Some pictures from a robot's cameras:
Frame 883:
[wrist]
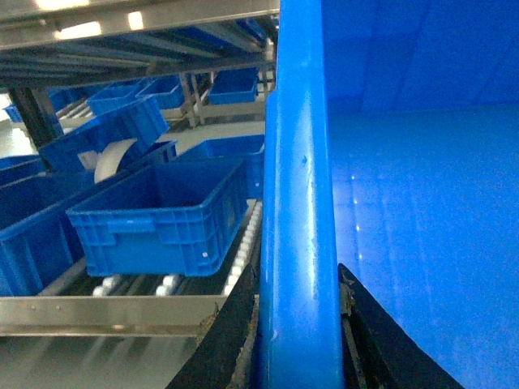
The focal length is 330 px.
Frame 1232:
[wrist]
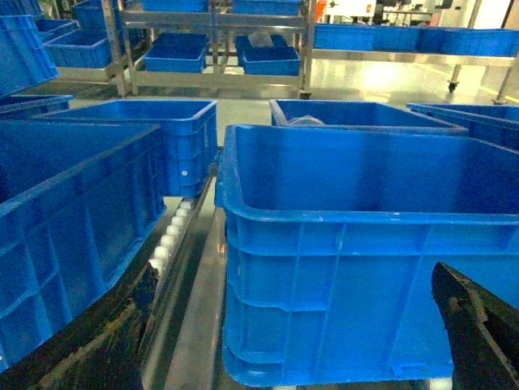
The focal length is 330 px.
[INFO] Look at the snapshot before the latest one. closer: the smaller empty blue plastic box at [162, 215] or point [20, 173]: the smaller empty blue plastic box at [162, 215]
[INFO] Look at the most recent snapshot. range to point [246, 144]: 50.9 centimeters
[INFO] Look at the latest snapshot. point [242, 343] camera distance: 25.7 centimeters
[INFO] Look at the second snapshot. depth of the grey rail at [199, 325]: 33.4 centimeters
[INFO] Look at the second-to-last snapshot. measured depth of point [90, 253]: 69.6 centimeters
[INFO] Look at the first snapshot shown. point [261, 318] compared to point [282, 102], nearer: point [261, 318]
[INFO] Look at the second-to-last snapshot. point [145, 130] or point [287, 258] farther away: point [145, 130]
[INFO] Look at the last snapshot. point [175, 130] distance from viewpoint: 61.5 centimeters
